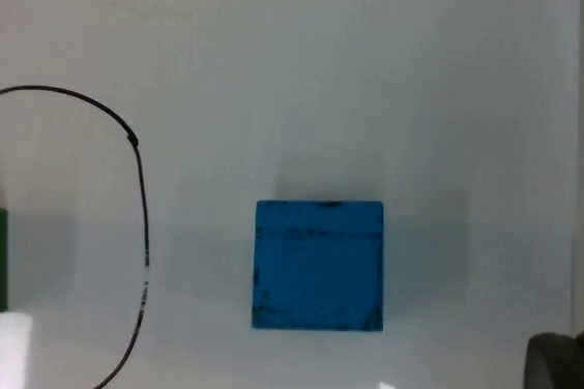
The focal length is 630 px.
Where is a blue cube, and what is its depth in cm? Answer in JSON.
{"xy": [318, 265], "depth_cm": 23.8}
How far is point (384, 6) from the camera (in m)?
0.311
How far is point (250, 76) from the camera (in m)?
0.311
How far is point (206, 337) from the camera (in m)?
0.289
